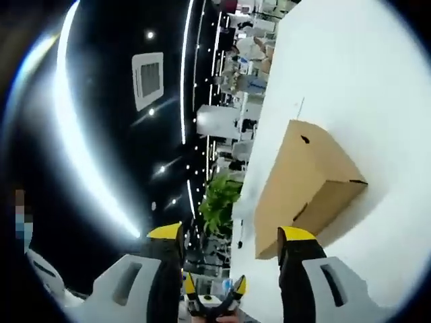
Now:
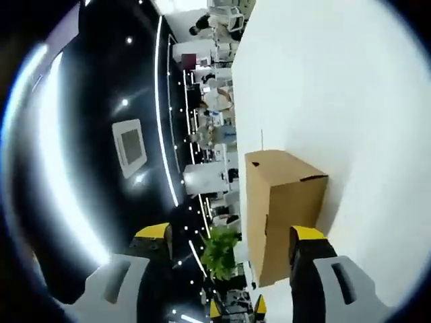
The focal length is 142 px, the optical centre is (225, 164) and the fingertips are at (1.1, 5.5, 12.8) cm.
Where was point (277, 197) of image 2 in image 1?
[324, 190]
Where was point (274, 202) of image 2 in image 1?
[319, 194]
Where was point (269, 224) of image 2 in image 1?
[304, 212]
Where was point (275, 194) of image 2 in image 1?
[324, 187]
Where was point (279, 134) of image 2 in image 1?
[322, 113]
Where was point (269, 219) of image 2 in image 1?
[306, 208]
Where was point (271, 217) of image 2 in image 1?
[310, 206]
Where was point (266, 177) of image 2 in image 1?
[318, 165]
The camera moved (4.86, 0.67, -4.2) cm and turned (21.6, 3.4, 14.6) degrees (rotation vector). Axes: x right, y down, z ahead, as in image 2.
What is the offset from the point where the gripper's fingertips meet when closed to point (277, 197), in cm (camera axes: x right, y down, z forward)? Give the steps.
In image 1: (324, 190)
Lens distortion: too large to triangulate
Estimated depth ≈ 16.0 cm
Right of the camera ≈ 6.2 cm
Down from the camera ≈ 4.0 cm
Offset = (right, down, depth) − fingertips = (6.2, 4.0, 16.0) − (1.1, 5.5, 12.8) = (5.1, -1.5, 3.2) cm
If I closed now, would that point be between the fingertips? no
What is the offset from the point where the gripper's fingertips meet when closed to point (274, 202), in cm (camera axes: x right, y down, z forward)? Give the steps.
In image 1: (319, 194)
Lens distortion: too large to triangulate
Estimated depth ≈ 16.2 cm
Right of the camera ≈ 5.9 cm
Down from the camera ≈ 4.8 cm
Offset = (right, down, depth) − fingertips = (5.9, 4.8, 16.2) − (1.1, 5.5, 12.8) = (4.8, -0.7, 3.4) cm
If I closed now, would that point be between the fingertips? no
